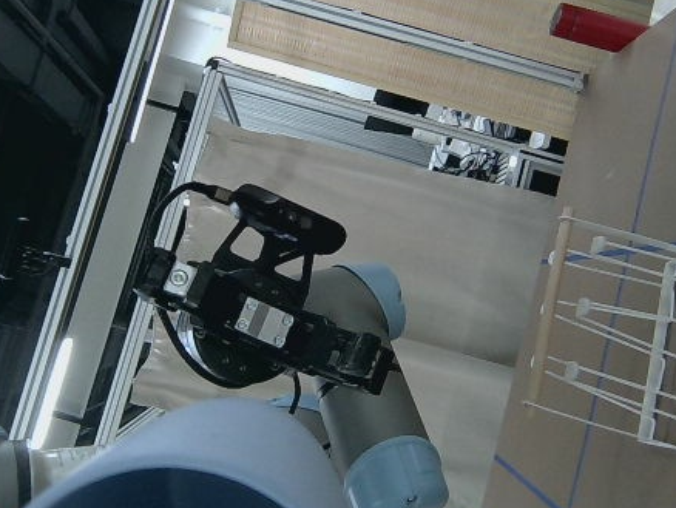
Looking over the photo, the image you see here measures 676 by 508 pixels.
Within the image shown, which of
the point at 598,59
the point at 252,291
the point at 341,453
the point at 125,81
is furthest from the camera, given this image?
the point at 598,59

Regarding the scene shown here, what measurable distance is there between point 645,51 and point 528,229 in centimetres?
87.3

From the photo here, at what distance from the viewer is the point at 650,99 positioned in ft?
3.75

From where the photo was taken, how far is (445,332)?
2020 mm

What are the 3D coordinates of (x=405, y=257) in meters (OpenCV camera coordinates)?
(0.188, 0.008, 2.019)

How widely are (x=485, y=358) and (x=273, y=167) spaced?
2.641ft

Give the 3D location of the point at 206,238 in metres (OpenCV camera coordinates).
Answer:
(-0.379, -0.044, 2.027)

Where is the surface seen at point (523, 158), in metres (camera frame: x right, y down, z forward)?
(0.539, -0.279, 2.088)

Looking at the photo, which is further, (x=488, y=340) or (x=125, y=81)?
(x=488, y=340)

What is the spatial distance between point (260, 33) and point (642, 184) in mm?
1204

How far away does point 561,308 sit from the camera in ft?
4.31

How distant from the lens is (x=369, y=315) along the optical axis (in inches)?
23.05

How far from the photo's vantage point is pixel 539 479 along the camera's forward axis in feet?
3.91

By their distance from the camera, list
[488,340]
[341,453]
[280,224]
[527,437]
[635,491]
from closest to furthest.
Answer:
[280,224]
[341,453]
[635,491]
[527,437]
[488,340]

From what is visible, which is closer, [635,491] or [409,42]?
[635,491]

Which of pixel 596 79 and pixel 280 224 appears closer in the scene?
pixel 280 224

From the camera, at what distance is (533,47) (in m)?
1.89

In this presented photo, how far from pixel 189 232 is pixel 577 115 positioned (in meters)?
1.09

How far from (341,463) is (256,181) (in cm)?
153.6

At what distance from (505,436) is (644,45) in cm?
75.5

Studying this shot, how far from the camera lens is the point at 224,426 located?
15.7cm

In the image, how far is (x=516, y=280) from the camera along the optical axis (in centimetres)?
203.3

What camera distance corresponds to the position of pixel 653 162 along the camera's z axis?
107.3 cm
